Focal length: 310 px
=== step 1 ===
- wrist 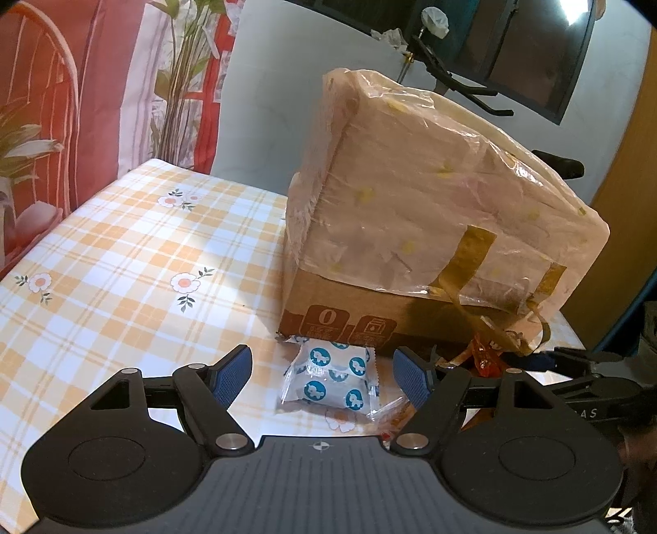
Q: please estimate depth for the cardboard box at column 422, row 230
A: 0.202 metres
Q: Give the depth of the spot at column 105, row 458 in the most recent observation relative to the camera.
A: 0.043 metres
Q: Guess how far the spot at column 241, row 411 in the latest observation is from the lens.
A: 0.210 metres
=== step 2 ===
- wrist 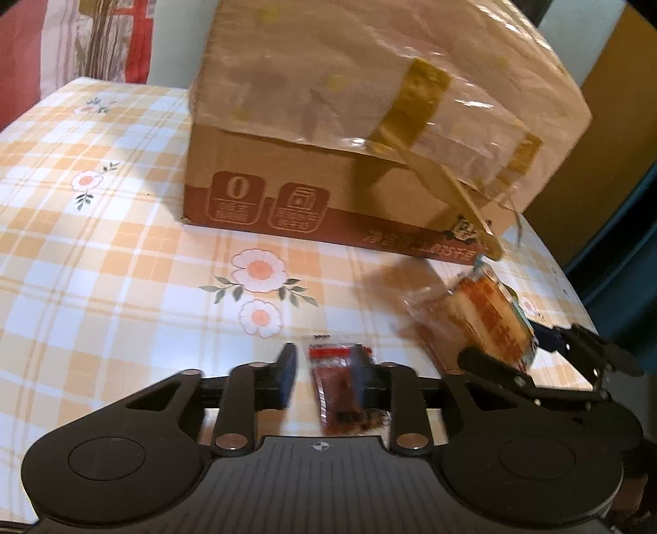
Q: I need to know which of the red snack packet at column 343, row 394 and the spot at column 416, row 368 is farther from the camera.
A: The spot at column 416, row 368
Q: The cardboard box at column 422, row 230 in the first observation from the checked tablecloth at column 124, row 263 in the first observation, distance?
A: 0.291 metres
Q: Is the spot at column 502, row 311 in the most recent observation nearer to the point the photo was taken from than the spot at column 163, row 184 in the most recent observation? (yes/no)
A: Yes
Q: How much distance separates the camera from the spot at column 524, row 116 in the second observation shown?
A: 0.161 metres
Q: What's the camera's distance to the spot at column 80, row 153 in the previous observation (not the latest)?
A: 0.323 metres
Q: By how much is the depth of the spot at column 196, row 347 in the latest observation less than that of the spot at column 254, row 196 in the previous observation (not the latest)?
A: 0.324 metres
